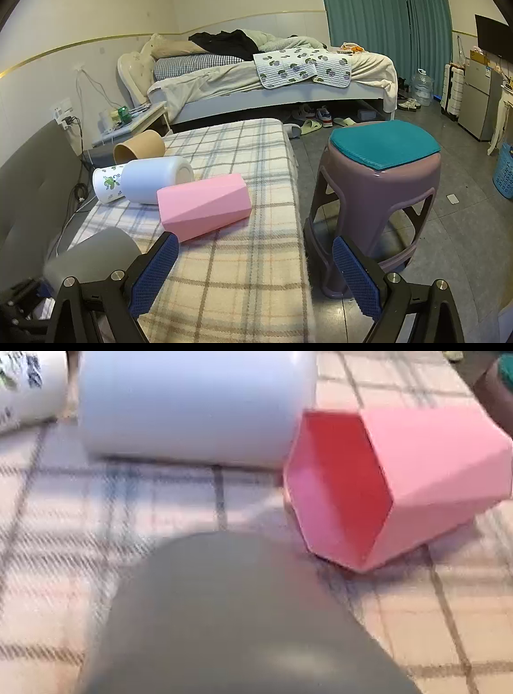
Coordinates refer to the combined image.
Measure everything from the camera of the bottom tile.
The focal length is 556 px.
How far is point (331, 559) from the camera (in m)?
0.227
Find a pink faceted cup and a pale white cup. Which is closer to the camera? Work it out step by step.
Pink faceted cup: at (396, 498), depth ≈ 18.7 cm
Pale white cup: at (194, 394), depth ≈ 22.7 cm
Comparison: 18.7 < 22.7
Closer: pink faceted cup
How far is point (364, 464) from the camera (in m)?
0.197
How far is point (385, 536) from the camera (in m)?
0.202
